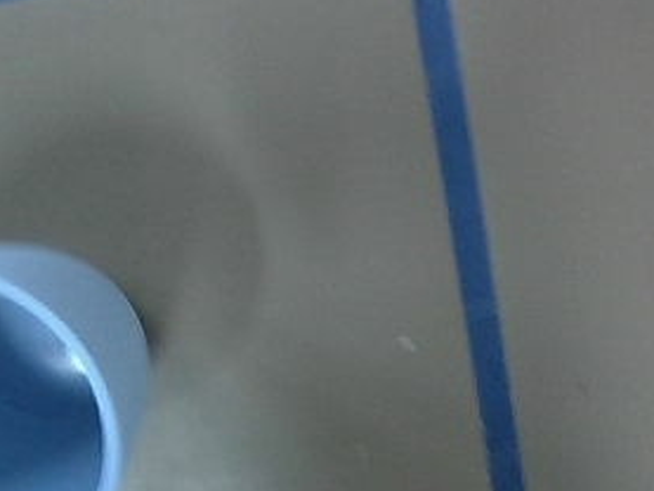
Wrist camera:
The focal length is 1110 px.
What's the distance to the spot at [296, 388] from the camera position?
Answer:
32.0 centimeters
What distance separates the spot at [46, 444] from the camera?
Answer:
31.6 centimeters
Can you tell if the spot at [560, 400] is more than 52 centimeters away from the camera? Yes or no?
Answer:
no
